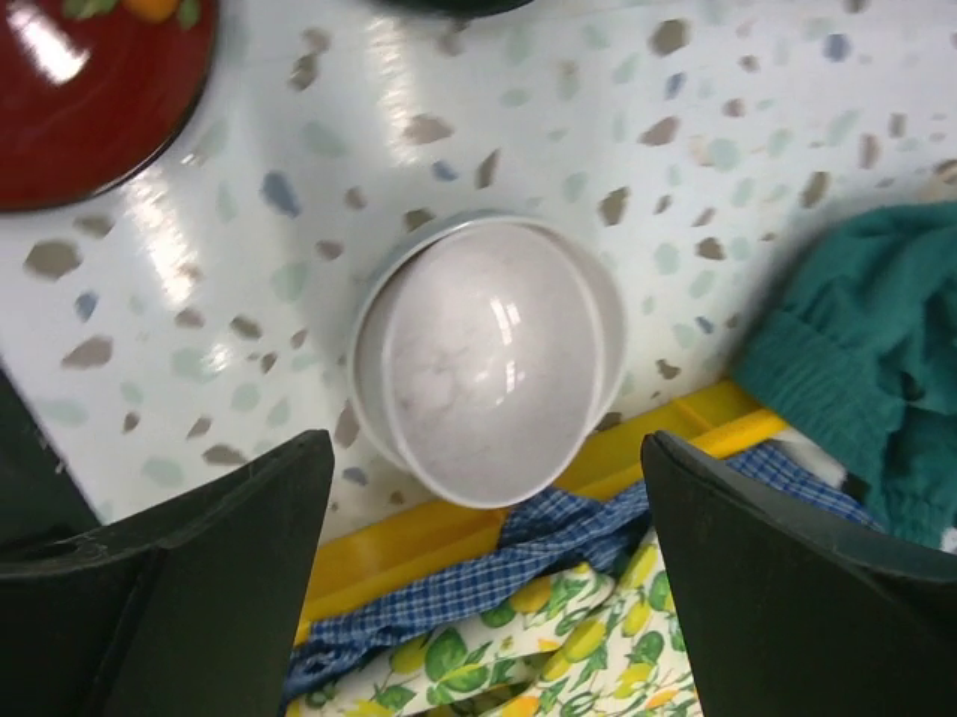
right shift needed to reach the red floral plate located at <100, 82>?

nope

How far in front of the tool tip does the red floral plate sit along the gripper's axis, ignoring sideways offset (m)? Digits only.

0.119

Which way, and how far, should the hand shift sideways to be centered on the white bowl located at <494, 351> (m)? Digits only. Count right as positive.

0.003

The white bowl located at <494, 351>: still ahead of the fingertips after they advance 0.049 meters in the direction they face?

yep

